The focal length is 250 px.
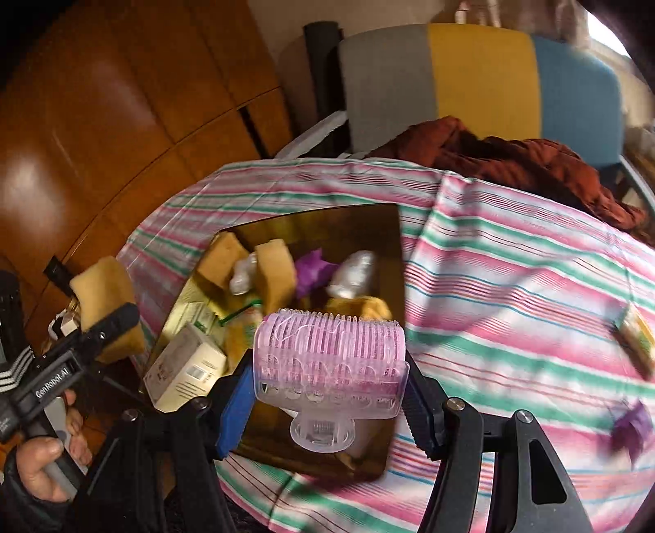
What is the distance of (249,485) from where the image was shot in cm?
17.7

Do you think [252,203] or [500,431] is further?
[252,203]

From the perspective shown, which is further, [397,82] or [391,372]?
[397,82]

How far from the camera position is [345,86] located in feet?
2.57

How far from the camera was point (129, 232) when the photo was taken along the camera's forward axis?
0.72m

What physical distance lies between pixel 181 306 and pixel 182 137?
897mm

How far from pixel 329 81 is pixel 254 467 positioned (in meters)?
1.26

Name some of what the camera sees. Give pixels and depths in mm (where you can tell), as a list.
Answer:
- yellowish packet [637, 342]
- striped tablecloth [512, 287]: 221 mm
- pink hair roller [330, 357]: 101 mm
- white carton [188, 369]: 217 mm
- rust-red garment [512, 160]: 364 mm
- chair [479, 78]

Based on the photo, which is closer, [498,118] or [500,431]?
[500,431]

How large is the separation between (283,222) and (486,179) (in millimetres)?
396

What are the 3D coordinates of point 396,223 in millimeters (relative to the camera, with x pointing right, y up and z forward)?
(78, 70, 266)

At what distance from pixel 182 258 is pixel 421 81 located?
3.056 ft

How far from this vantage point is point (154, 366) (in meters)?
0.23

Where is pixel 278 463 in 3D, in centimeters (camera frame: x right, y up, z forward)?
(-3.7, -13.8, 15.9)

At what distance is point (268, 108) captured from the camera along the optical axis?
42.14 inches

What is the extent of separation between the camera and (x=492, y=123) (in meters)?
0.58

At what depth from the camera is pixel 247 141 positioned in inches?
41.98

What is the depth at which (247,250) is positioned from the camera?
1.272 feet
